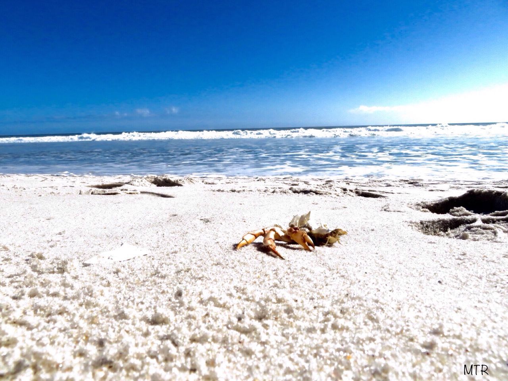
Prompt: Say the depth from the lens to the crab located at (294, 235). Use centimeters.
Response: 21.7 centimeters

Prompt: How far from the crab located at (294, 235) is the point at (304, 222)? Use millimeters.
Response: 22 millimeters

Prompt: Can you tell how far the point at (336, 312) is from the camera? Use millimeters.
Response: 149 millimeters

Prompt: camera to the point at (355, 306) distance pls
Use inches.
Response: 6.0 inches

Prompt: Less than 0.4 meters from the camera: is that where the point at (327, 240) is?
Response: yep

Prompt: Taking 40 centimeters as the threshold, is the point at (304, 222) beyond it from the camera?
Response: nope

